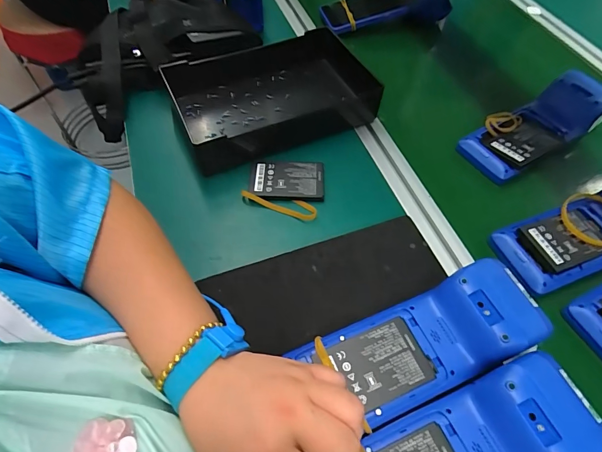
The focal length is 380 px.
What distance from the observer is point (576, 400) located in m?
0.280

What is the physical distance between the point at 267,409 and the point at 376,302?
169mm

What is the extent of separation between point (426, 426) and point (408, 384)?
32 mm

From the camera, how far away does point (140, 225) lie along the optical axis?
0.338 m

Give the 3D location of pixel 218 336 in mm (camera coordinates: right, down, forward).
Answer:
(-63, 84, 288)

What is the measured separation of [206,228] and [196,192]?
0.188ft

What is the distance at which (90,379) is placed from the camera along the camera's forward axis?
236 mm

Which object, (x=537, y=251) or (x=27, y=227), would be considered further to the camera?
(x=537, y=251)

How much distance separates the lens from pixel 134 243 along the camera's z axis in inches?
12.59

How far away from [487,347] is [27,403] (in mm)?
322

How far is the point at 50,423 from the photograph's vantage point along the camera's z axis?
0.707 ft

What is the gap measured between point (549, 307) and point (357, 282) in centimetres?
20.9

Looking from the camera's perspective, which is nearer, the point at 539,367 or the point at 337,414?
the point at 337,414

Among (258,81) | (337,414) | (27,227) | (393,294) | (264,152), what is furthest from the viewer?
(258,81)

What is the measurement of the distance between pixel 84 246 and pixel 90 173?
0.224 ft

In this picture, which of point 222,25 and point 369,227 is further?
point 222,25

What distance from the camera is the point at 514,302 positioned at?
12.47 inches

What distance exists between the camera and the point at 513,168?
476 mm

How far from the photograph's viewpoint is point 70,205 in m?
0.299

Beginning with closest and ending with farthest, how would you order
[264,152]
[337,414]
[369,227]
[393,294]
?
[337,414]
[393,294]
[369,227]
[264,152]

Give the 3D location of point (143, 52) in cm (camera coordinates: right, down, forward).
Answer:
(-21.9, -24.1, 52.6)

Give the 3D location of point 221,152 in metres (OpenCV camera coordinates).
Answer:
(-0.103, -0.095, 0.488)

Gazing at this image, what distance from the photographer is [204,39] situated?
0.533 metres
